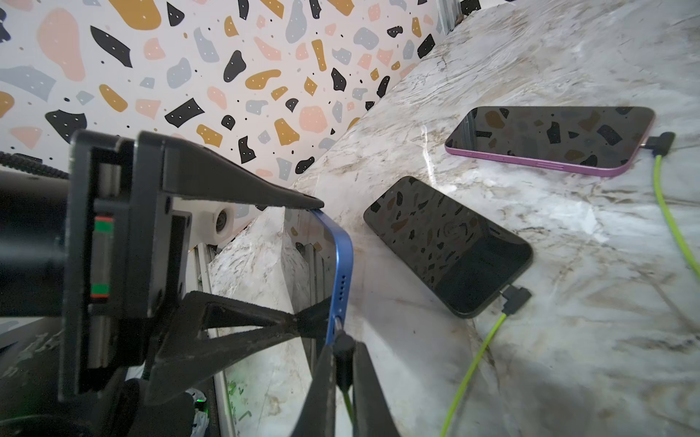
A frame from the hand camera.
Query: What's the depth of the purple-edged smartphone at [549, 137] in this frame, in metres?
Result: Somewhere near 0.218 meters.
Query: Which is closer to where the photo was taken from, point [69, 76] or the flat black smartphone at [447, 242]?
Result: The flat black smartphone at [447, 242], it seems.
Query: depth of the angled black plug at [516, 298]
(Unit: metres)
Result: Around 0.158 meters.
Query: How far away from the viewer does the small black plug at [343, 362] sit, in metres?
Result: 0.084 meters or so.
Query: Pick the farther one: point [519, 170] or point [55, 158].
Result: point [55, 158]
